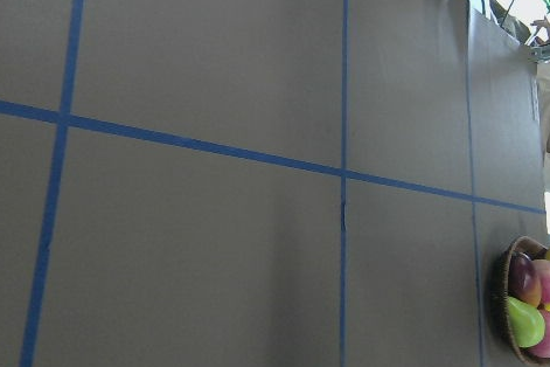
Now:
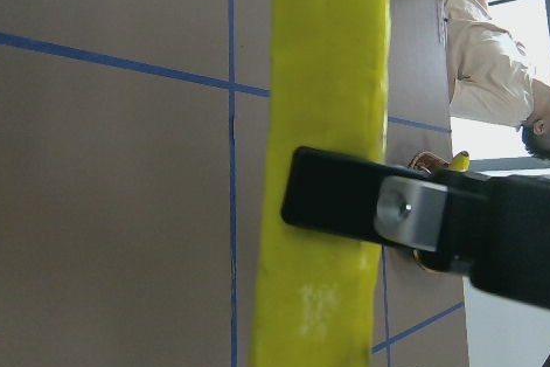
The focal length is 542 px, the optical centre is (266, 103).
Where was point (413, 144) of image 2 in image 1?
[510, 227]
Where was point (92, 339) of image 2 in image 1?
out of view
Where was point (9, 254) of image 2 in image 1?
[157, 338]
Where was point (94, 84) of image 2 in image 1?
[229, 176]
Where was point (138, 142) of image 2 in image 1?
[263, 229]
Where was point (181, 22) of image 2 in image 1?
[302, 114]
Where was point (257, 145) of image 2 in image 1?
[365, 231]
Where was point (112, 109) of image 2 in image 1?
[243, 199]
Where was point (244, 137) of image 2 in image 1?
[354, 223]
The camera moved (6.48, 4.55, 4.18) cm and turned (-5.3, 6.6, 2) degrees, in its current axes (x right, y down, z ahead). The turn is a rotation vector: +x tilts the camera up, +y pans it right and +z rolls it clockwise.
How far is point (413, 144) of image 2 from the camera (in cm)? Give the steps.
Same point in image 1: (510, 227)
Lens distortion: small
Corrected for the turn = (510, 227) rotated by (5.3, -6.6, -2) degrees = (438, 164)
Parallax in x = 438 - 413 = 25 px
Pixels from centre = 438 - 266 = 172 px
Depth = (focal length * move right - pixels from centre * move ahead) / parallax = (542 * 6.48 - 172 * 4.18) / 25 = (3512.16 - 718.96) / 25 = 2793.2 / 25 = 111.7 cm
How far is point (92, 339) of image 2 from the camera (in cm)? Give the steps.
Same point in image 1: out of view, so can't triangulate
Depth by eye ~ 49.8 cm
